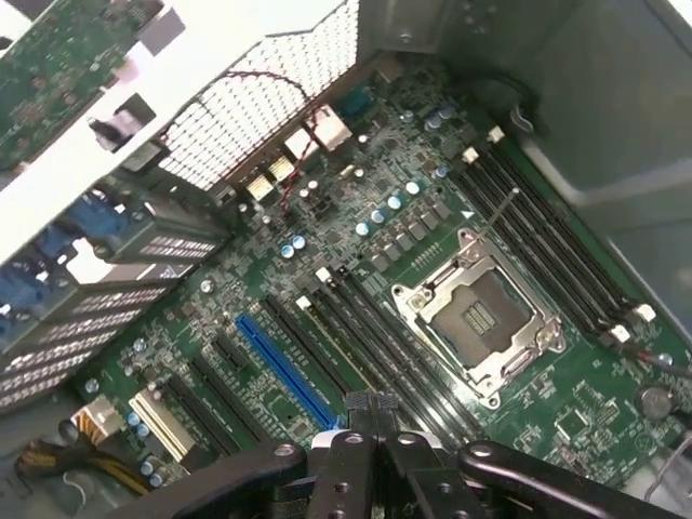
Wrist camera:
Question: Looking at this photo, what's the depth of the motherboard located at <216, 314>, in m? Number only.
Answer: 0.277

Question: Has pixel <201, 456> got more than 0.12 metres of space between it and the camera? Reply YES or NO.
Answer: YES.

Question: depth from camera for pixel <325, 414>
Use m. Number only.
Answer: 0.265

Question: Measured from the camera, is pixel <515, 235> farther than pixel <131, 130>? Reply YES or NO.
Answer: YES.

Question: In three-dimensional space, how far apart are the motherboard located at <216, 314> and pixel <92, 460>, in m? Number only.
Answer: 0.110

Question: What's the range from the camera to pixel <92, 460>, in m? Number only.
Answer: 0.248

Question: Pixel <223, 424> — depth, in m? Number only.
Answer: 0.276

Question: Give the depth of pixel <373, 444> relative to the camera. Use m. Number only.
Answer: 0.108

